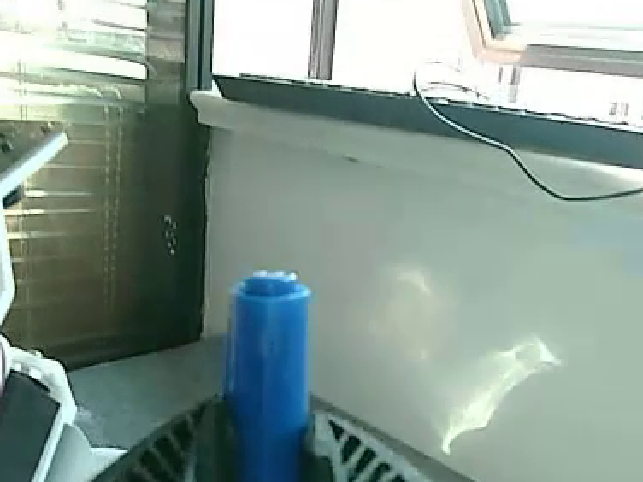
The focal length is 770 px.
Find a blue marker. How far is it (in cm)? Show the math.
Position in the image: (265, 378)
Edges: (237, 479), (304, 479)
Size in pixels = 304 - 237 = 67 px
Physical size ≈ 1.1 cm
Distance = focal length × physical size / size in pixels = 770 × 1.1 / 67 = 12.6 cm
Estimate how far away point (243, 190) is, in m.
0.788
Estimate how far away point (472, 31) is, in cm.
108.2
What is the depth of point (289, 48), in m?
0.874
